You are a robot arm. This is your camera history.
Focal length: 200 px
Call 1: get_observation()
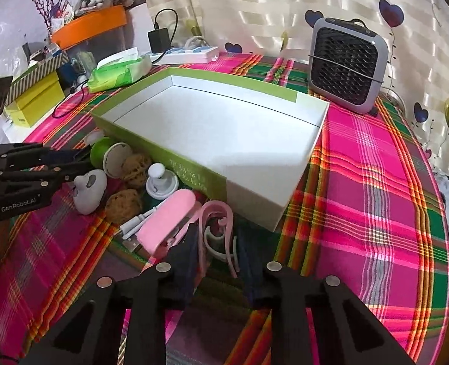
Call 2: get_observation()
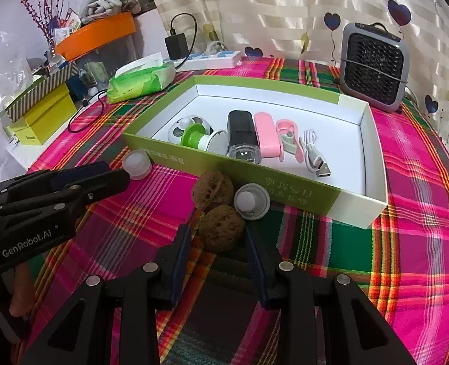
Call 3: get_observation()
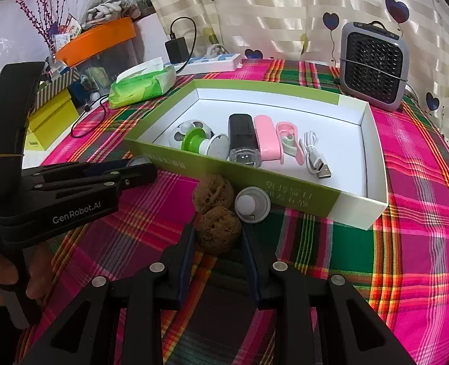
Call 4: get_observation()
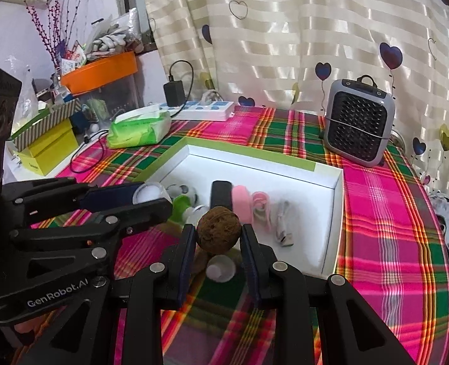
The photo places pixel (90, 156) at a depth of 37.1 cm.
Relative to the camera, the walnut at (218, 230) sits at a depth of 11.1 cm.
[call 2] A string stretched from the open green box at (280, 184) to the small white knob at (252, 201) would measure 2.5 cm.
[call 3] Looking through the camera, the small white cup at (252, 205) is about 11.8 cm away.
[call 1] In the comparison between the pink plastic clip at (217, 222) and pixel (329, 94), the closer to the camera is the pink plastic clip at (217, 222).
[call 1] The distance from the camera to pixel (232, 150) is 18.0 cm.
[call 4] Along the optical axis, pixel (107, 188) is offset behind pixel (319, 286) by 5.5 cm.
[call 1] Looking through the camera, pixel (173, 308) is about 6.4 cm away.
